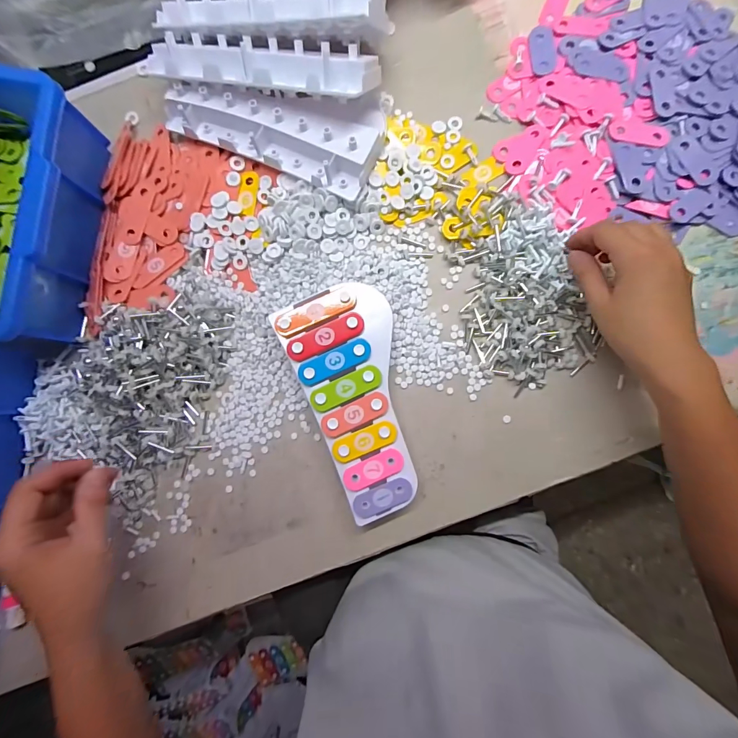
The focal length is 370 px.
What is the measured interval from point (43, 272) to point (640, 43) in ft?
2.179

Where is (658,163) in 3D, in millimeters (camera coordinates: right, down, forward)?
(304, -216, 391)

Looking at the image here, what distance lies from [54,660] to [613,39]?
77.7 cm

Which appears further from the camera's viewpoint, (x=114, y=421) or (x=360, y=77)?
(x=114, y=421)

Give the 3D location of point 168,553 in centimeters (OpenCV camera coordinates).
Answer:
(-21.8, 20.1, 39.6)

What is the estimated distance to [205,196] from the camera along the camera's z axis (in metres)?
0.410

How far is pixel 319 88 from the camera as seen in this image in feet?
1.135

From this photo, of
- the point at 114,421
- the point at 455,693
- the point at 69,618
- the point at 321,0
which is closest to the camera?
the point at 455,693

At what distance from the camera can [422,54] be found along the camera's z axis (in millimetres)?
422

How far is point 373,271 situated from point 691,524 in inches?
15.38

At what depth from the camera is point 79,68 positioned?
0.434 metres

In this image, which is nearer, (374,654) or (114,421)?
(374,654)

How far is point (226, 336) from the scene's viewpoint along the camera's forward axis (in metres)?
0.401

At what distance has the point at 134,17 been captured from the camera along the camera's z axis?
0.435 metres

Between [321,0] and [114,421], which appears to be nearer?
[321,0]

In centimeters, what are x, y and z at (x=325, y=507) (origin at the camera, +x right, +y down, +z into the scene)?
(-4.7, 15.0, 39.5)

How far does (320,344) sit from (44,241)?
10.69 inches

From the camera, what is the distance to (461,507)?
0.387m

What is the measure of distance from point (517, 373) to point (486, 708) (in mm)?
273

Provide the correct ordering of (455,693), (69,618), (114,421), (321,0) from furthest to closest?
(114,421), (321,0), (69,618), (455,693)

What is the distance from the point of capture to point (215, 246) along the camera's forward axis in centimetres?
39.9

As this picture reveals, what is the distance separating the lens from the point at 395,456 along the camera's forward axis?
0.359 metres

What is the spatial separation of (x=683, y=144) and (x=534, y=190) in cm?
16.5
